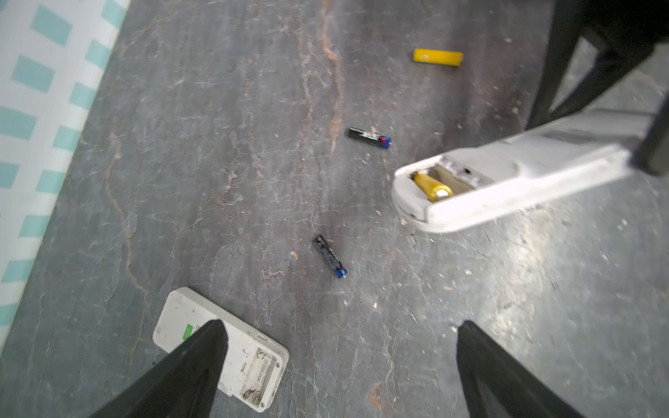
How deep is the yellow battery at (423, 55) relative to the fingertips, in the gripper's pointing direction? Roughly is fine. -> 20 centimeters.
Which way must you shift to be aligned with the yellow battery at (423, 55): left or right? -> Easy: right.
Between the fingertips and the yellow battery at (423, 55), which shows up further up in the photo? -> The yellow battery at (423, 55) is further up in the photo.
